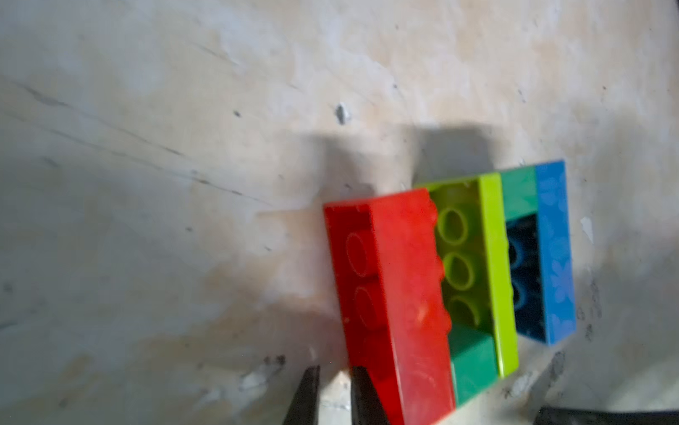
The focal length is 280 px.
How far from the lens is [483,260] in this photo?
8.8 centimetres

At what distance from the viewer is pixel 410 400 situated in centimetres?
7.4

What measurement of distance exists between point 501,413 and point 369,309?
11.5cm

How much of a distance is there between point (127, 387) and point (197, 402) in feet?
0.061

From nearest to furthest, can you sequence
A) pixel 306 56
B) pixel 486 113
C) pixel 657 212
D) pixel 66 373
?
1. pixel 66 373
2. pixel 306 56
3. pixel 486 113
4. pixel 657 212

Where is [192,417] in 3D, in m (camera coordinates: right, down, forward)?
(-0.043, 0.056, 0.080)

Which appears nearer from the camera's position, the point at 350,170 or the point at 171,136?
the point at 171,136

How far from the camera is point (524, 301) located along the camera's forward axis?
0.105 m

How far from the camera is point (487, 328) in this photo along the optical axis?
9.1cm

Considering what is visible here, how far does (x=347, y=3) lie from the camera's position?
103mm

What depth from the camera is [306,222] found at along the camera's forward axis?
9.5 cm

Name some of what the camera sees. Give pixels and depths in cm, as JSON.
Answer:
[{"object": "red brick", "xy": [390, 299], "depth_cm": 7.4}]

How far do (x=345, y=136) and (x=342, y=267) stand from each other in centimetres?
4.3

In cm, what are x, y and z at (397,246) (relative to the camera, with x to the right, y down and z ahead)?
(1.6, 0.9, 7.6)

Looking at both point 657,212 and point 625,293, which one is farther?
point 657,212

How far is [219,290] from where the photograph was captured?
84 millimetres

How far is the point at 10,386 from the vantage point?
6.4 cm

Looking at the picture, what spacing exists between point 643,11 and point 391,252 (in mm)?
285
